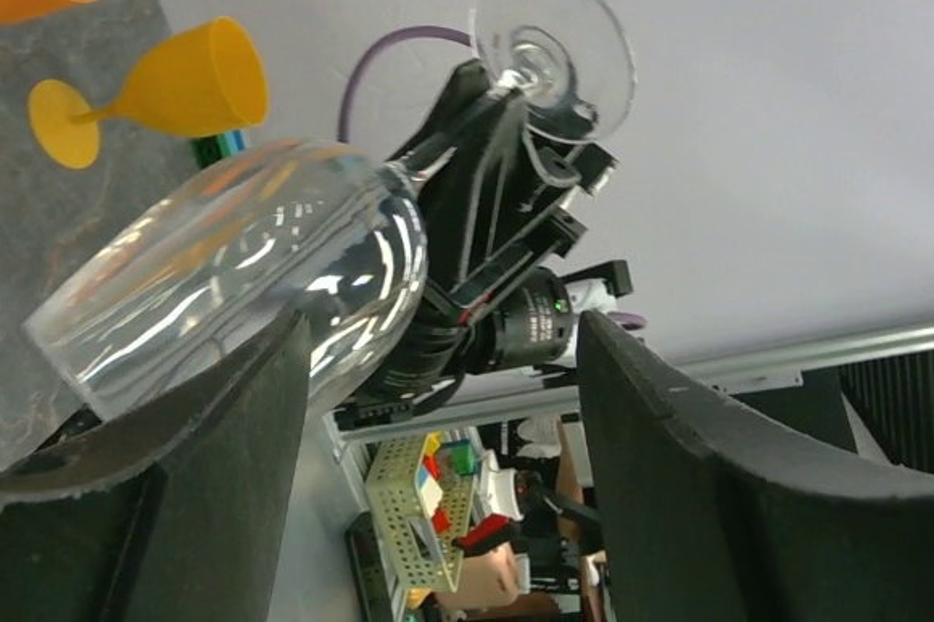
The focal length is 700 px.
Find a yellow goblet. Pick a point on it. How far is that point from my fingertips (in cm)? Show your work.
Where the fingertips would meet: at (446, 324), depth ≈ 14.9 cm
Yellow goblet: at (195, 89), depth ≈ 51.0 cm
Forward = object depth - fingertip depth = 51.0 - 14.9 = 36.1 cm
Right of the fingertips ≈ -18.9 cm
Down from the fingertips ≈ -12.7 cm
Straight-line distance = √(forward² + right² + down²) = √(36.1² + (-18.9)² + (-12.7)²) = 42.7 cm
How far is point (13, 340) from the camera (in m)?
0.479
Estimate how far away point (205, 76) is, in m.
0.505
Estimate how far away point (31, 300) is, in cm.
50.1
